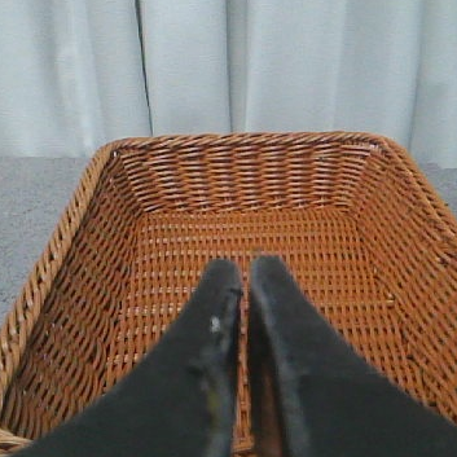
Which way must you shift to be aligned with the brown wicker basket @ column 216, row 185: left or right?
A: right
B: left
B
How far ahead, along the approach direction, is the brown wicker basket @ column 216, row 185 from the gripper fingers?
A: 18.1 cm
B: 4.1 cm
C: 8.6 cm
D: 38.2 cm
D
